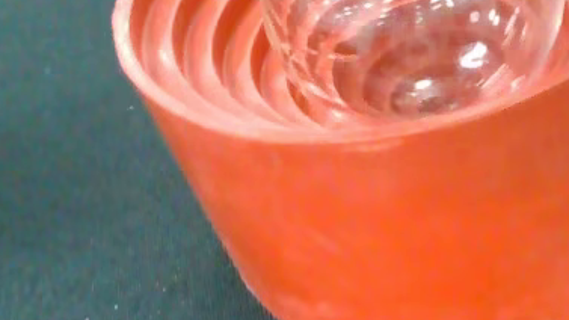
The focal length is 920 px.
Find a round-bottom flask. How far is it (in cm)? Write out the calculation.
Position in the image: (411, 23)
Endpoints: (263, 6), (563, 6)
Apparent size = 563 - 263 = 300 px
True size ≈ 4.8 cm
Distance from the camera = focal length × true size / apparent size = 920 × 4.8 / 300 = 14.7 cm
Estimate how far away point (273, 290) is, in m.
0.15
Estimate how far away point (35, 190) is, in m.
0.21
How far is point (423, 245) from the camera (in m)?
0.13
